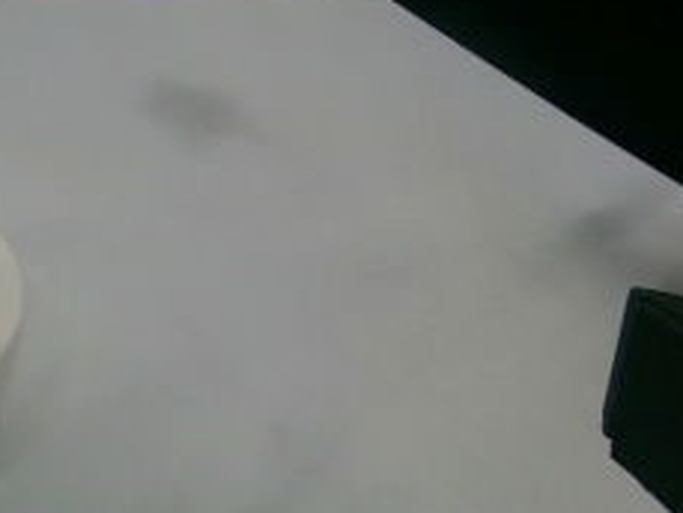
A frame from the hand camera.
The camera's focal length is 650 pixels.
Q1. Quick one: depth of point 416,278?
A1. 33.5 cm

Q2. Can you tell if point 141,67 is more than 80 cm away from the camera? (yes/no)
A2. No

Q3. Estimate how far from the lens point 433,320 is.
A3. 31.5 cm

